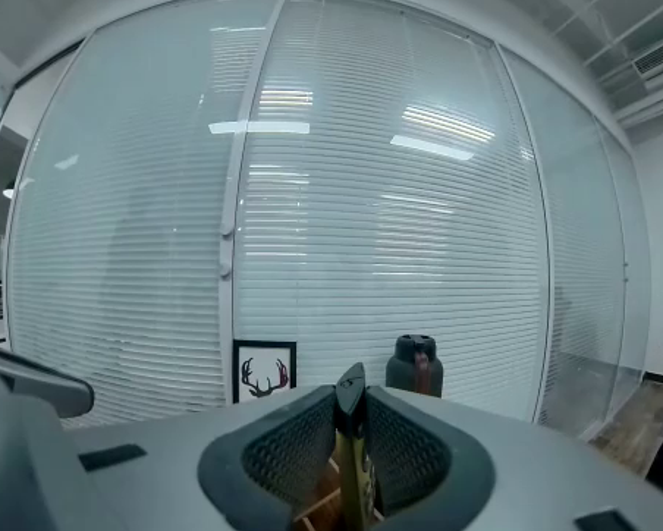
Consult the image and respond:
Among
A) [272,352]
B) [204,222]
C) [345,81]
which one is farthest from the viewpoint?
[345,81]

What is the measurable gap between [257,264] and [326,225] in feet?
0.667

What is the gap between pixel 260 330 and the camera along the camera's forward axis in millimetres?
539

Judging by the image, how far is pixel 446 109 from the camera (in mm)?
647

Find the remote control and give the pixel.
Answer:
(349, 452)

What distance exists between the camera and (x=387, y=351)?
1.831 feet

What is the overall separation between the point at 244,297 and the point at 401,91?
0.820 m

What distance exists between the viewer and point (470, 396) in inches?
22.41

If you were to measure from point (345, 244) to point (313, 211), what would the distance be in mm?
120

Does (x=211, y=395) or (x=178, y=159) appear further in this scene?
(x=178, y=159)

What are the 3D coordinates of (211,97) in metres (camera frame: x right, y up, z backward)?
(-0.384, 0.528, -0.574)

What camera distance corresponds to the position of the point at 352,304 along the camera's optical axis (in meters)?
0.563

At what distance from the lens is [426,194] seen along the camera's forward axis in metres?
0.609

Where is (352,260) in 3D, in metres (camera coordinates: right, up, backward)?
(0.055, 0.014, -0.574)

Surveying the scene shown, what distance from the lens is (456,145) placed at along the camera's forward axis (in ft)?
2.083

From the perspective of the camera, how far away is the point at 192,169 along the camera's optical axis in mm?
554

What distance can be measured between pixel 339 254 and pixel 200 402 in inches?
21.75

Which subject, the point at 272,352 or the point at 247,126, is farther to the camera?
the point at 247,126
